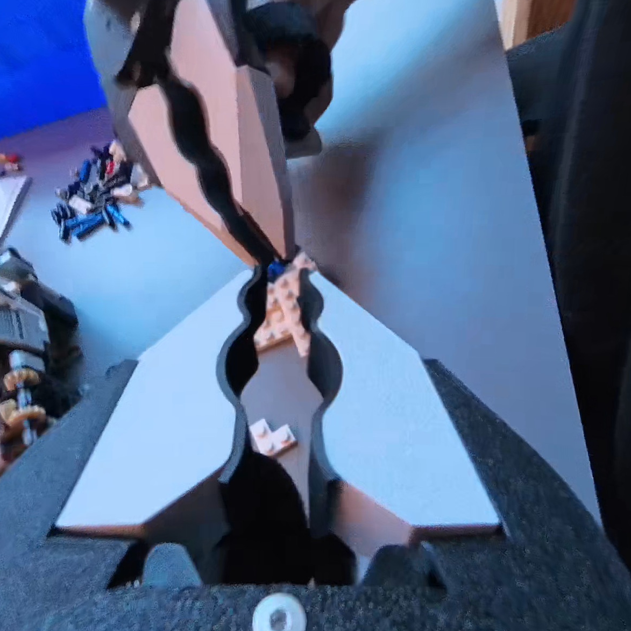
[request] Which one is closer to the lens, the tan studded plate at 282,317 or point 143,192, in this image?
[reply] tan studded plate at 282,317
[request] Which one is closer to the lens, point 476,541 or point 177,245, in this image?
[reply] point 476,541
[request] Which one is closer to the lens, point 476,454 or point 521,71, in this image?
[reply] point 476,454
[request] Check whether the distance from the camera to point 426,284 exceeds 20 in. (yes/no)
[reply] No.
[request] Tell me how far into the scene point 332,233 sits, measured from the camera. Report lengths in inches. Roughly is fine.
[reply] 9
